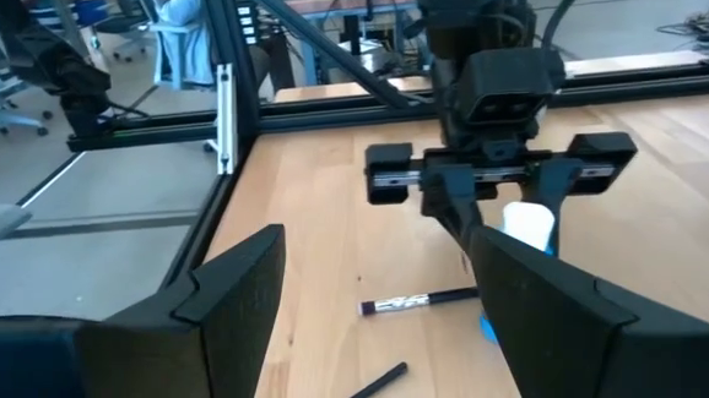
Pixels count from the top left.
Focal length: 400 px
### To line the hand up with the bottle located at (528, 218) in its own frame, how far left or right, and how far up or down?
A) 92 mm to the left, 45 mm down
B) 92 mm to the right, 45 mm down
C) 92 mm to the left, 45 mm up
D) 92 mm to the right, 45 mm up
B)

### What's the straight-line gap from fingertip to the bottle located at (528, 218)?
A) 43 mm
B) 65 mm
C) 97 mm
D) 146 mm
D)

